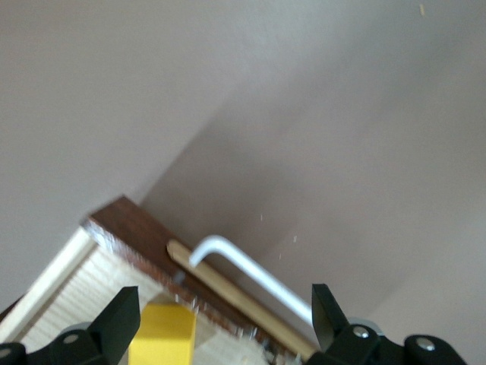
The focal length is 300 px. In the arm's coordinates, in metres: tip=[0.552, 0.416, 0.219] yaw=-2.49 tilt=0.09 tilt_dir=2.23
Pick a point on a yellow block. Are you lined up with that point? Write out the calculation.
Yellow block: pixel (162, 340)
Spot straight below the gripper: (234, 195)
Error right in the picture ≈ -0.054 m
Error up in the picture ≈ -0.076 m
Picture right, in the arm's axes = (cos(yaw), sin(yaw)) = (cos(-2.49), sin(-2.49)) = (-0.795, -0.606)
Picture up, in the arm's axes = (-sin(yaw), cos(yaw)) = (0.606, -0.795)
Move = error right × picture right + error up × picture up = -0.054 × (-0.795, -0.606) + (-0.076) × (0.606, -0.795) = (-0.003, 0.093) m
Goal = tip + move = (0.552, 0.416) + (-0.003, 0.093) = (0.549, 0.509) m
Distance to move = √((-0.003)² + 0.093²) = 0.093 m
Lined up (within 0.02 m)? 0.093 ≥ 0.02, so no
